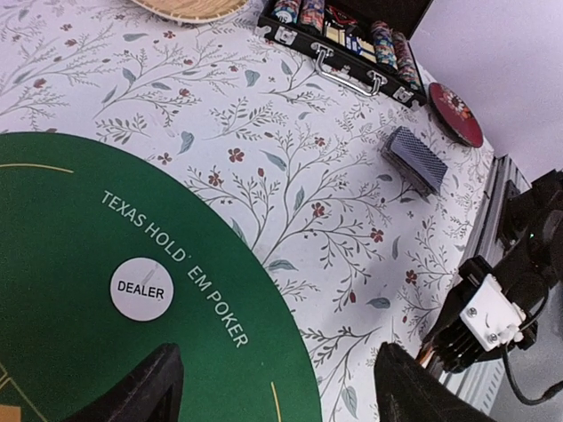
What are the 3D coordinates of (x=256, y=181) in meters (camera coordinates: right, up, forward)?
(-0.023, 0.028, 0.283)

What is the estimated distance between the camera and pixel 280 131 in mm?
321

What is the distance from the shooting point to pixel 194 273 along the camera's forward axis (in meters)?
0.224

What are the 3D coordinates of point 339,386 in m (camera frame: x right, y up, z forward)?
(0.050, -0.152, 0.230)

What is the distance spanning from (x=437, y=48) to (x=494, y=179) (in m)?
0.318

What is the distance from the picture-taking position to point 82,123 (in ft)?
0.770

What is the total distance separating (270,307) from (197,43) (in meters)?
0.322

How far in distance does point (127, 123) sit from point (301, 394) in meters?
0.284

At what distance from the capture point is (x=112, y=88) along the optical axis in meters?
0.261

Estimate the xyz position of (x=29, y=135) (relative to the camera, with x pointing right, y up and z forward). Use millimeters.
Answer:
(-231, 69, 206)

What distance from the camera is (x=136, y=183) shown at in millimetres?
233

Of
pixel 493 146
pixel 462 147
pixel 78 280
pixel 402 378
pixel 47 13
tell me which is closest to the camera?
pixel 402 378

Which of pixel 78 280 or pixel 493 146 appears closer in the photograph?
pixel 78 280

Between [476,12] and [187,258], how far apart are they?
71.2cm

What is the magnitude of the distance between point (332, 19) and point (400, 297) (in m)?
0.465

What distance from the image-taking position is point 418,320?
0.952 ft

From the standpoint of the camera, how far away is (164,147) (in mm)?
259

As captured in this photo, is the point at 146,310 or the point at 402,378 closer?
the point at 402,378

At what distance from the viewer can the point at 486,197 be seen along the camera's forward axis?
46.8 cm

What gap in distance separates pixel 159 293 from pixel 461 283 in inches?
10.32

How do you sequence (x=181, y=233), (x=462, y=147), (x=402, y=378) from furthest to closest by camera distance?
(x=462, y=147) > (x=181, y=233) > (x=402, y=378)

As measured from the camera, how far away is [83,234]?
7.81 inches

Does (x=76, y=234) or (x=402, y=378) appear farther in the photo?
(x=76, y=234)
